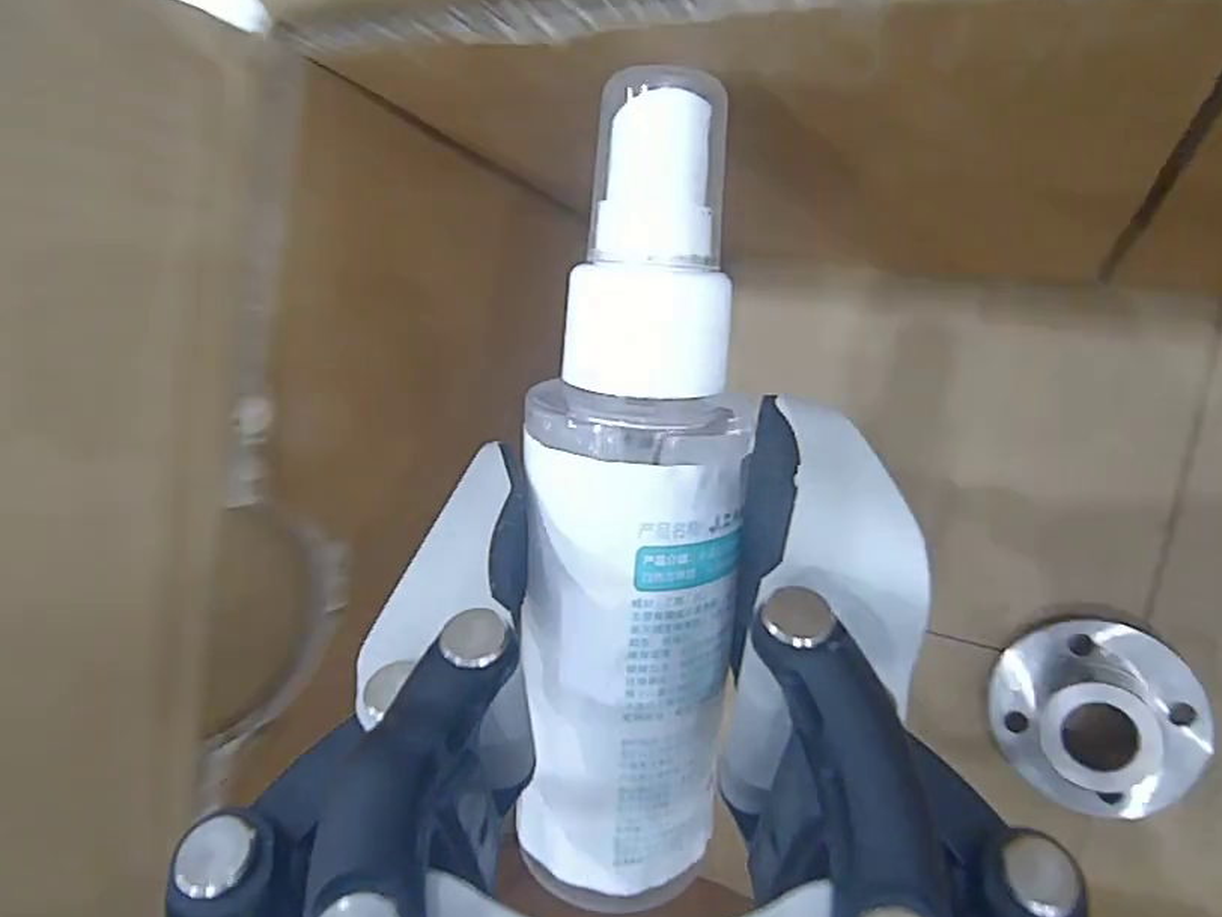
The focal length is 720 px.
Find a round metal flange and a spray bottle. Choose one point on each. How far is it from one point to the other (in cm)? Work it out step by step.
Round metal flange: pixel (1097, 712), depth ≈ 18.9 cm
Spray bottle: pixel (635, 447), depth ≈ 10.8 cm
Offset in the image plane ≈ 14.4 cm
Depth offset = 18.9 − 10.8 = 8.1 cm
Straight-line distance = √(offset in the image plane² + depth offset²) = √(14.4² + 8.1²) = 16.5 cm
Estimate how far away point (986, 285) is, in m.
0.211
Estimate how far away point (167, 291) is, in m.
0.129
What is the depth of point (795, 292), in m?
0.235
